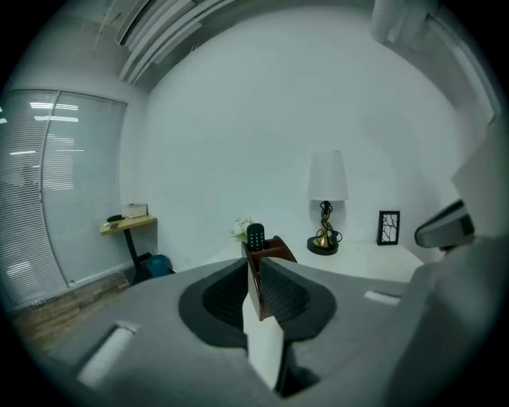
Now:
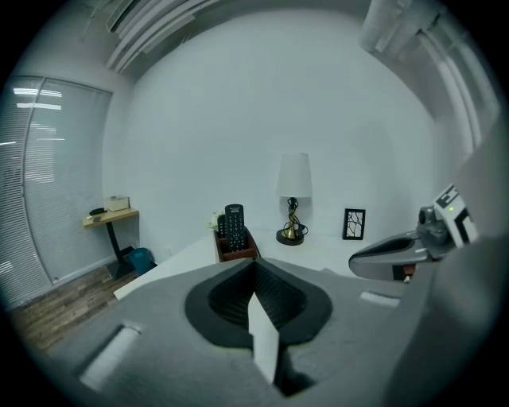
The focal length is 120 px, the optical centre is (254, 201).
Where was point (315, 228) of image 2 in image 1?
[349, 234]
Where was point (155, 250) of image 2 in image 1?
[173, 257]
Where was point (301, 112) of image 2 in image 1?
[326, 108]
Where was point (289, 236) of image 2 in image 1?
[323, 244]
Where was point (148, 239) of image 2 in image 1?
[166, 246]
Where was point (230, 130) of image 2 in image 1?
[250, 132]
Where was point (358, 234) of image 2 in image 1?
[393, 239]
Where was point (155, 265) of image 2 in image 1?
[172, 272]
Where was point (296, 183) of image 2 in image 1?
[329, 184]
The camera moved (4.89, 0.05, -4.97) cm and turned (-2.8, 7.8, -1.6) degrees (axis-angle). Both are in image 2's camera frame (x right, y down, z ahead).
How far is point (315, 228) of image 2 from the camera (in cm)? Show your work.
Match in image 1: (349, 234)
Lens distortion: too large to triangulate
Depth by eye ≈ 57.2 cm
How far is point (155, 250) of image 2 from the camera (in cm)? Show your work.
Match in image 1: (173, 257)
Lens distortion: too large to triangulate
Depth by eye ≈ 105.0 cm
